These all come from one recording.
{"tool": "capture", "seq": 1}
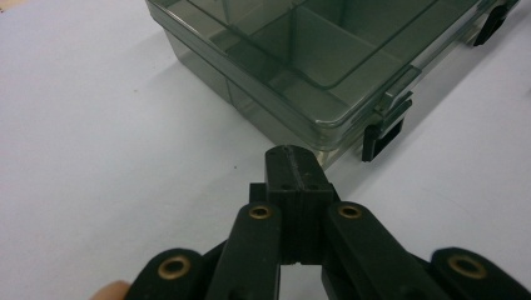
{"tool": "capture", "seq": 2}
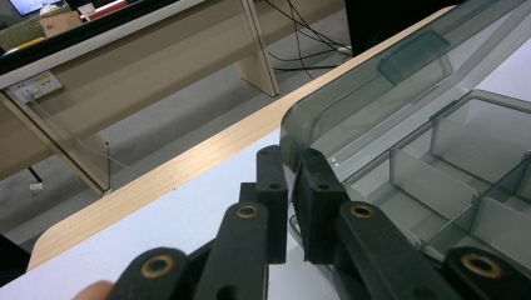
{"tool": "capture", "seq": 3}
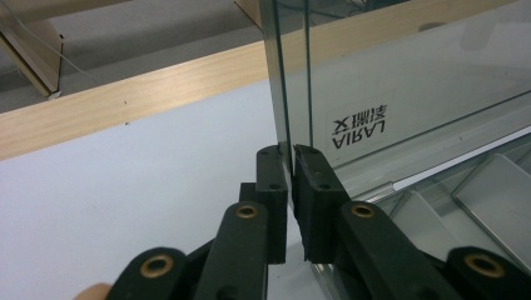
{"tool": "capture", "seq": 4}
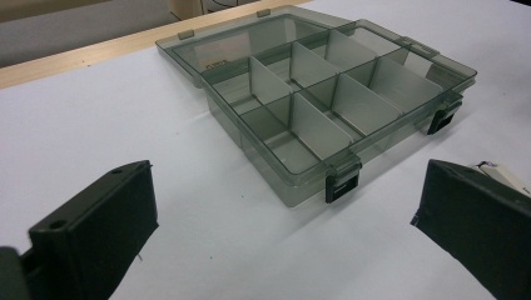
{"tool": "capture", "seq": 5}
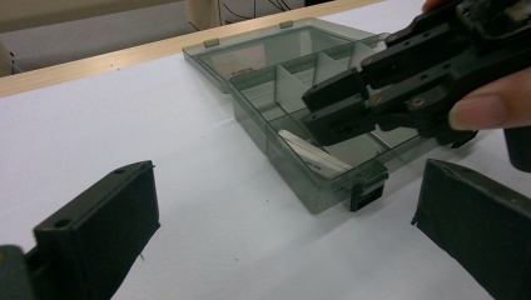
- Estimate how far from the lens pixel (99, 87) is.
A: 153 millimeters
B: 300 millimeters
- B
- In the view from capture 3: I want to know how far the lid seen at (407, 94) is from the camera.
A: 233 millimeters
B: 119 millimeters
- B
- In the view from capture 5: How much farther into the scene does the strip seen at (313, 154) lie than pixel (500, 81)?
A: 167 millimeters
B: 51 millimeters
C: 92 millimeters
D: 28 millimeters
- C
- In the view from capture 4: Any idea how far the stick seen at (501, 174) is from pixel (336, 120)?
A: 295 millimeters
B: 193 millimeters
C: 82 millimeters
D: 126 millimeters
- D
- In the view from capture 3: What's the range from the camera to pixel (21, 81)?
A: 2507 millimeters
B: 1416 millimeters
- B
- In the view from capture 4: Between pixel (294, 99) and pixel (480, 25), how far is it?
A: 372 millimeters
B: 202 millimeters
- A
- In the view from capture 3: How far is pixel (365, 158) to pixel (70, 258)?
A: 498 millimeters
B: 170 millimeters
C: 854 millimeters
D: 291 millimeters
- B
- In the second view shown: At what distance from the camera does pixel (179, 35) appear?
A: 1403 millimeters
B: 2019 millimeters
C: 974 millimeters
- A
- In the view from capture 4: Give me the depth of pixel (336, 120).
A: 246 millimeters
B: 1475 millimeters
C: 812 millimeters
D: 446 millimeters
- A
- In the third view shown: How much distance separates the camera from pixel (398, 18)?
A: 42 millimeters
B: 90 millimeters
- B
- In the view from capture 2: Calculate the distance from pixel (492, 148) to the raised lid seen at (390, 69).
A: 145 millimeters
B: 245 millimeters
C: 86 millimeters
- A
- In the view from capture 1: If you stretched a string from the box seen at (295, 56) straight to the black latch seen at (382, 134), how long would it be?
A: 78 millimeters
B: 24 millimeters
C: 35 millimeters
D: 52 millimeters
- D
